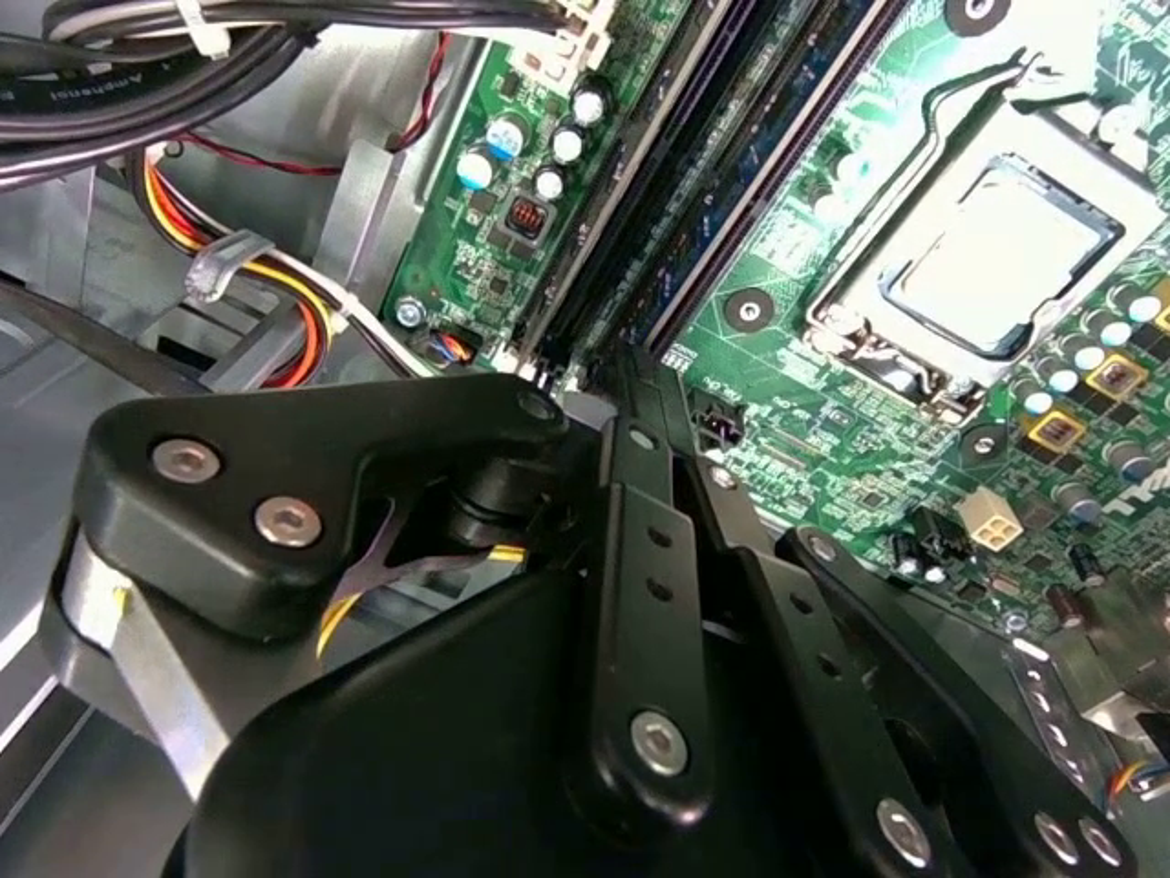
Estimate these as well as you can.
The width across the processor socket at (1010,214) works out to 52 millimetres.
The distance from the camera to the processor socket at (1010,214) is 154 millimetres.
